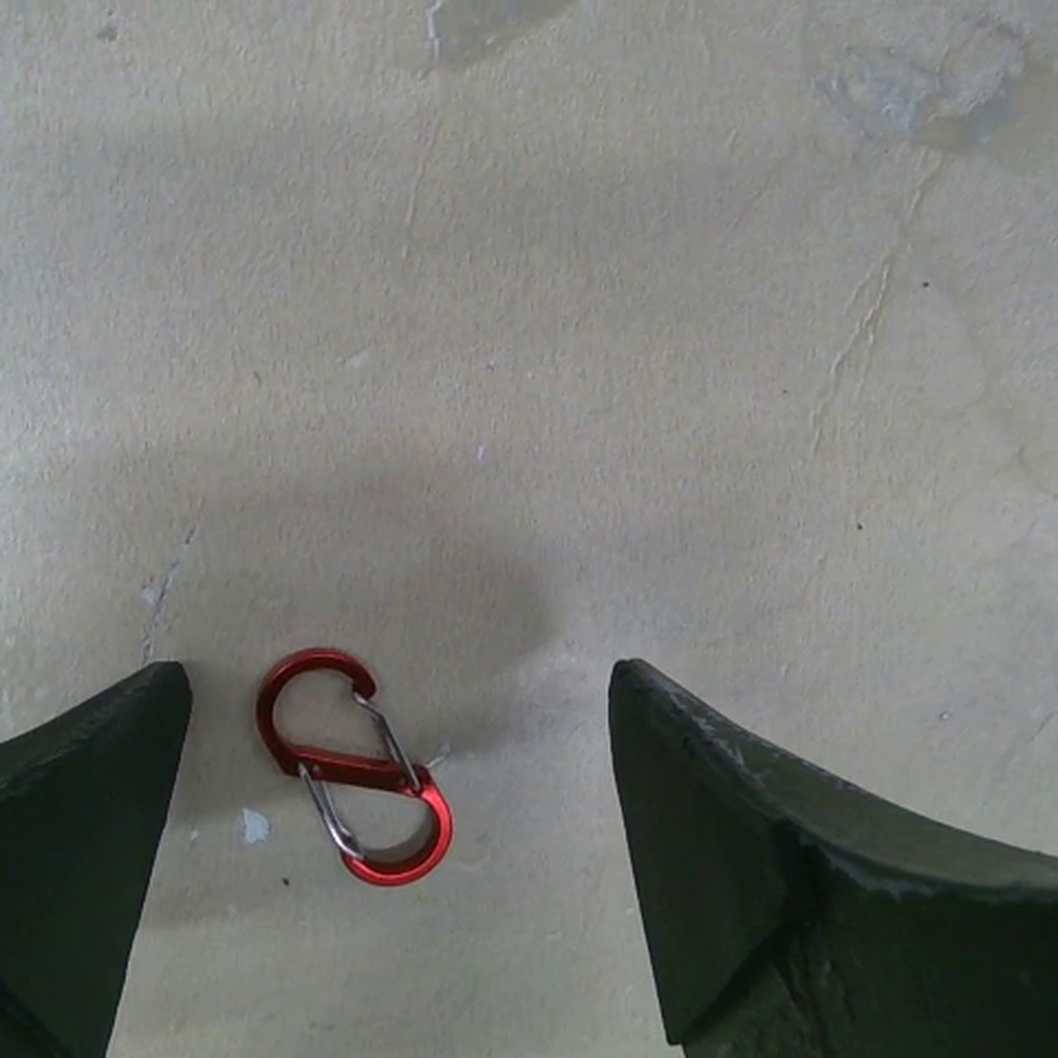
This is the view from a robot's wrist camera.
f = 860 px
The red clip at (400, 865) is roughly 19 mm across.
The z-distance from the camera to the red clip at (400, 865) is 168 mm.
